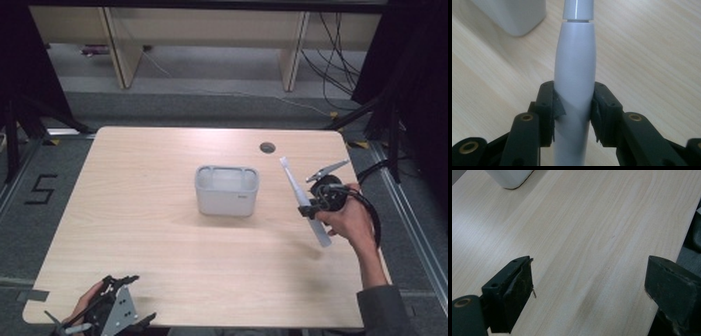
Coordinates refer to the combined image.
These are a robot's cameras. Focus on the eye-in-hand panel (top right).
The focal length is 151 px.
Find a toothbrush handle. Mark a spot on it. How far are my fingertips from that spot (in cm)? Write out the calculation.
Where the fingertips would meet: at (569, 91), depth ≈ 11.2 cm
Toothbrush handle: at (575, 73), depth ≈ 8.2 cm
Forward = object depth - fingertip depth = 8.2 - 11.2 = -3.0 cm
Right of the fingertips ≈ 0.1 cm
Down from the fingertips ≈ -1.2 cm
Distance = sqrt(forward^2 + right^2 + down^2) = sqrt((-3.0)^2 + 0.1^2 + (-1.2)^2) = 3.2 cm
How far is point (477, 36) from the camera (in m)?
0.223
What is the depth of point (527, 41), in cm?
22.2
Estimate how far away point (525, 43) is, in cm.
22.2
